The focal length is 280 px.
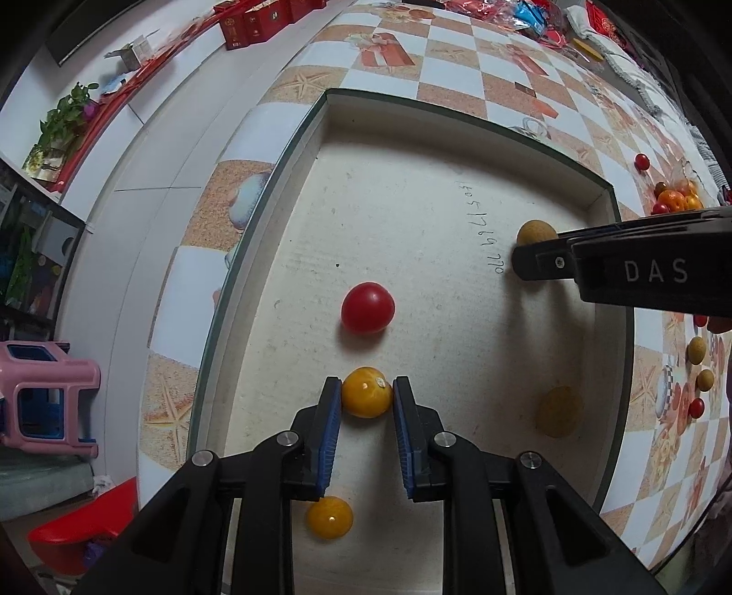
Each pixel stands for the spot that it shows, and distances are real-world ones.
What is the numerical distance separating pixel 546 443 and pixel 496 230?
0.128 meters

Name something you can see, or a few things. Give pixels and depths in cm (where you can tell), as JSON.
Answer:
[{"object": "red bin", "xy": [82, 536]}, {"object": "tan fruit", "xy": [559, 410], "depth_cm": 11.2}, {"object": "shallow white tray", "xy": [600, 201], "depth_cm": 14.5}, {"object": "red tomato", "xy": [367, 306], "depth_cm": 12.0}, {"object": "pink stool", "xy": [41, 393]}, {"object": "small orange fruit", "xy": [367, 392], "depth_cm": 11.3}]

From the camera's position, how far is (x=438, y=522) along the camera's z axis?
0.381 ft

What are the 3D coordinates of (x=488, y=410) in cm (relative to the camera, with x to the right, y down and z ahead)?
(6.1, 5.0, 12.9)

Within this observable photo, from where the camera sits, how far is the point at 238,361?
128mm

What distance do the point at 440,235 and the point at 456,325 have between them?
50 millimetres

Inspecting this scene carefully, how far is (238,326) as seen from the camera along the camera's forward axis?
0.398ft

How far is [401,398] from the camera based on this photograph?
10.5 centimetres

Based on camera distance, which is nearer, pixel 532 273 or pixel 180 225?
pixel 532 273

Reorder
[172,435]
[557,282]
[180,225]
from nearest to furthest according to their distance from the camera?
1. [172,435]
2. [557,282]
3. [180,225]

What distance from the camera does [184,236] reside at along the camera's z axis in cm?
14.5

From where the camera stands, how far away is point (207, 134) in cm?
85.4

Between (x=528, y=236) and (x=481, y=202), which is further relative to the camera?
(x=481, y=202)

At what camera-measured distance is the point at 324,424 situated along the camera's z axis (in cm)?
8.7

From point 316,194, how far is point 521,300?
0.132 m

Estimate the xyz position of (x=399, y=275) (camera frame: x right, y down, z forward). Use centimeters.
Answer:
(1.6, -1.9, 14.3)

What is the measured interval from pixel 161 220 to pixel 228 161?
920 mm

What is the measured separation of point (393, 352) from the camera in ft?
0.440
